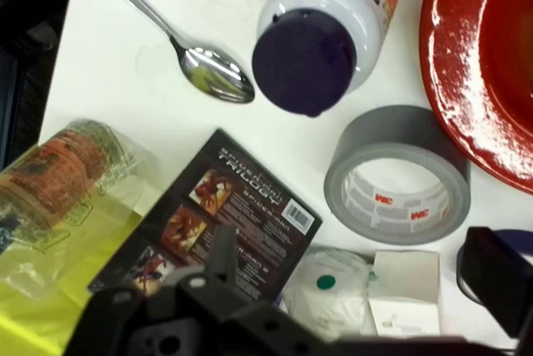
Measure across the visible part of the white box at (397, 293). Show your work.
True size ≈ 6.1 cm
Edges: (368, 294), (439, 293)
Size in the image = sqrt((439 - 368)^2 + (294 - 293)^2) = 71 px
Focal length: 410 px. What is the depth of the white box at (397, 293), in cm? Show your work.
Distance = focal length * true size / size in the image = 410 * 6.1 / 71 = 35.2 cm
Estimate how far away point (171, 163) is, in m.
0.438
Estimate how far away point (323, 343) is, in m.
0.086
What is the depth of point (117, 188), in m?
0.429
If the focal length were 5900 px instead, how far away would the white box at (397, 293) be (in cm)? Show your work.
Distance = focal length * true size / size in the image = 5900 * 6.1 / 71 = 506.9 cm
